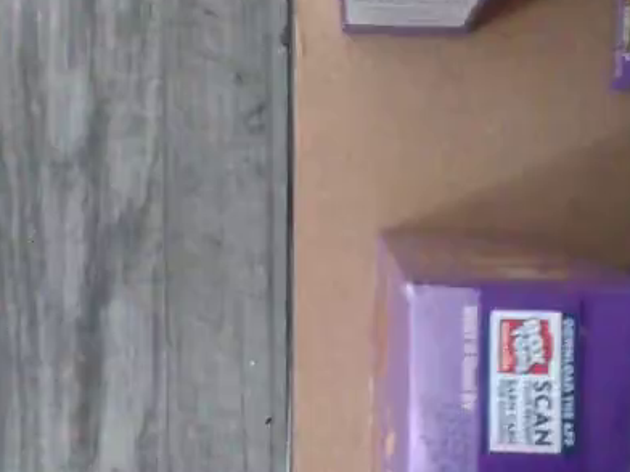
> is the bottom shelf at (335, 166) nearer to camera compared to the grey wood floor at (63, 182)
Yes.
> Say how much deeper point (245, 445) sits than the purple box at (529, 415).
About 27.8 centimeters.
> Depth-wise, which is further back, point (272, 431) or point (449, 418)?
Point (272, 431).
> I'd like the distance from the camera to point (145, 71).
About 43.9 centimeters.
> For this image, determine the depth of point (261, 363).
About 44.3 centimeters.
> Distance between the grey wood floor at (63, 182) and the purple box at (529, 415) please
About 31.8 centimeters.
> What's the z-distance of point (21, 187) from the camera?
About 44.3 centimeters.
